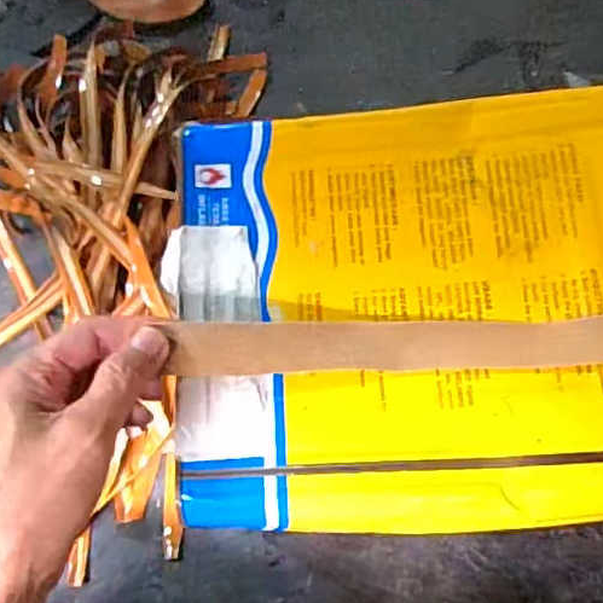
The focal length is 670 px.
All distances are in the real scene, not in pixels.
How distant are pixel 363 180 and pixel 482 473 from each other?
0.564 ft

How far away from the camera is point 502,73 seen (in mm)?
711

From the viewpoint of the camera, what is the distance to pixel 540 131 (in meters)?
0.386

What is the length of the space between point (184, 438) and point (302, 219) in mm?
138

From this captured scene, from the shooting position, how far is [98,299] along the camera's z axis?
568 mm

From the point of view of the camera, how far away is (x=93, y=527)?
55.1 centimetres

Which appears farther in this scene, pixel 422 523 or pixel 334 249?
pixel 334 249

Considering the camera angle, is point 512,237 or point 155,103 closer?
point 512,237

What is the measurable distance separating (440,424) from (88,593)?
13.90 inches

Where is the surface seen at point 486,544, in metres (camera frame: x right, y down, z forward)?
(0.141, 0.186, 0.521)

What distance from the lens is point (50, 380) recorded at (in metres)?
0.301

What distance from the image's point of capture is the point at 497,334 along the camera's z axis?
359 millimetres

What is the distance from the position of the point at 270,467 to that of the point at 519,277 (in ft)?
0.544

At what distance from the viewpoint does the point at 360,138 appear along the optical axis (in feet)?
1.296

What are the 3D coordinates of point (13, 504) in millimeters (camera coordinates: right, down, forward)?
(-114, 80, 261)

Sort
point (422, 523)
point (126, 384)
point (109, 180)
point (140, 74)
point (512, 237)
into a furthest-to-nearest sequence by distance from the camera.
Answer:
1. point (140, 74)
2. point (109, 180)
3. point (512, 237)
4. point (422, 523)
5. point (126, 384)

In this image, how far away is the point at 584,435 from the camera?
33.6cm

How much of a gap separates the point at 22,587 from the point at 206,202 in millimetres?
218

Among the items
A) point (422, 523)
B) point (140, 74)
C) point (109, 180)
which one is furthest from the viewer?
point (140, 74)

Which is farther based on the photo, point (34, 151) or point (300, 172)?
point (34, 151)

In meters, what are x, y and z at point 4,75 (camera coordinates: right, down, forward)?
(-0.316, -0.240, 0.705)

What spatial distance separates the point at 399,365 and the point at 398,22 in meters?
0.519

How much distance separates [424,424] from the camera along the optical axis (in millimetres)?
349
